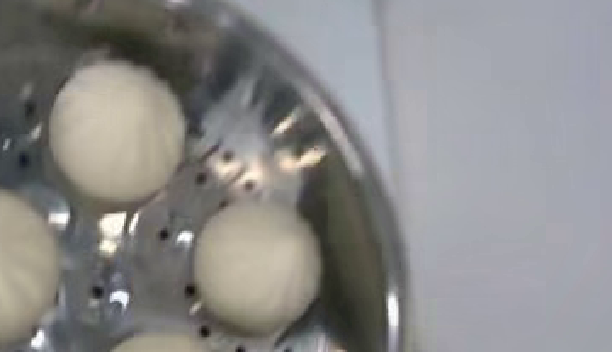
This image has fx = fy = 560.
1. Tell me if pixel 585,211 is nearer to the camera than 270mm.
no
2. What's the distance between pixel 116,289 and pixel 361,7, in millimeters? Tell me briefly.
The segment joining pixel 116,289 and pixel 361,7 has a length of 522mm.
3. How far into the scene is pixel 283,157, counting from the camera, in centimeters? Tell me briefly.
The range from the camera to pixel 283,157 is 35.1cm.
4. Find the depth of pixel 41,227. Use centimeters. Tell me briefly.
In camera coordinates, pixel 41,227 has a depth of 24.1cm.
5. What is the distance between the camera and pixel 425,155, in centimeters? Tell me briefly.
Looking through the camera, pixel 425,155 is about 63.0cm away.
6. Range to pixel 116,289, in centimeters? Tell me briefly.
Along the camera's viewing axis, pixel 116,289 is 29.0cm out.
